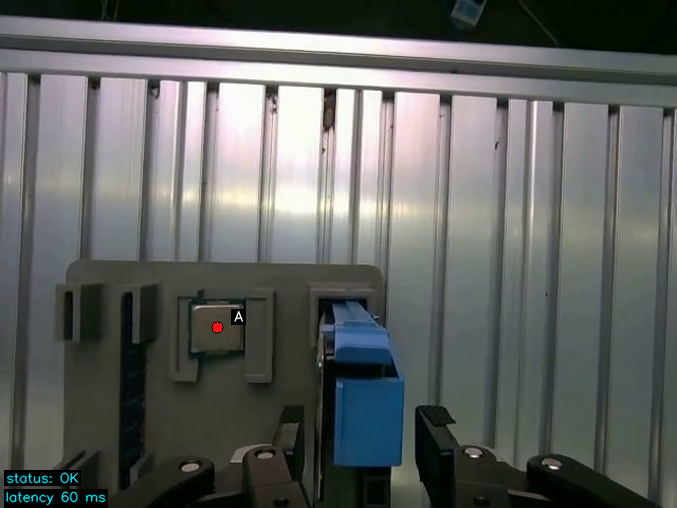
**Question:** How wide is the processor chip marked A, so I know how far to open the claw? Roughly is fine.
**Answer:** The physical width of the processor chip marked A comes out to 0.03 m.

